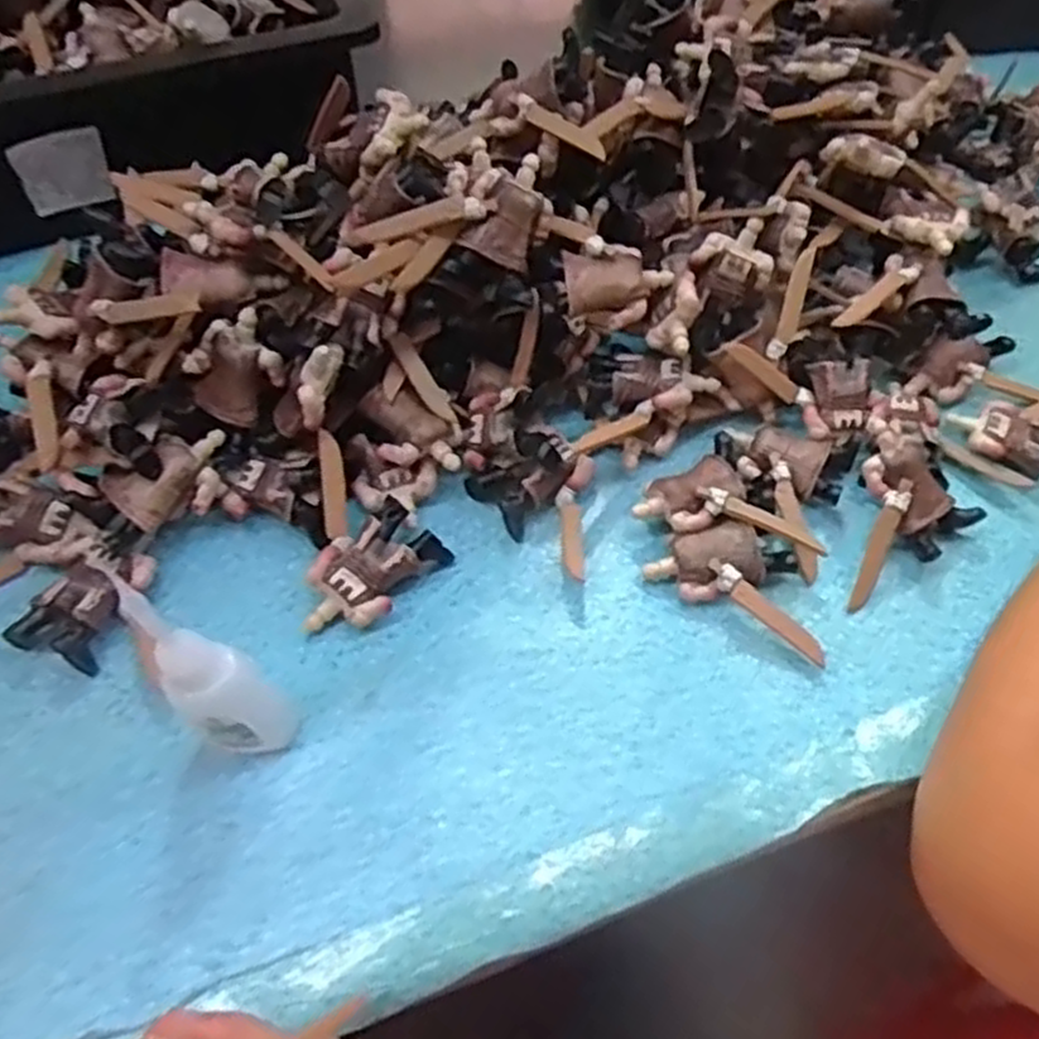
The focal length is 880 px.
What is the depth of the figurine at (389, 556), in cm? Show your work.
Endpoints: (306, 630), (429, 529)
Real size ≈ 6.4 cm
Apparent size = √((429 − 306)² + (630 − 529)²) = 159 px
Depth = focal length × real size ÷ apparent size = 880 × 6.4 ÷ 159 = 35.4 cm
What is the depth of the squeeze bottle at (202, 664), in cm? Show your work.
Endpoints: (117, 610), (299, 724)
Real size ≈ 7.0 cm
Apparent size = √((299 − 117)² + (724 − 610)²) = 215 px
Depth = focal length × real size ÷ apparent size = 880 × 7.0 ÷ 215 = 28.7 cm
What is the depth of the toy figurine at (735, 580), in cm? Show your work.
Endpoints: (642, 567), (826, 660)
Real size ≈ 8.4 cm
Apparent size = √((826 − 642)² + (660 − 567)²) = 206 px
Depth = focal length × real size ÷ apparent size = 880 × 8.4 ÷ 206 = 35.9 cm
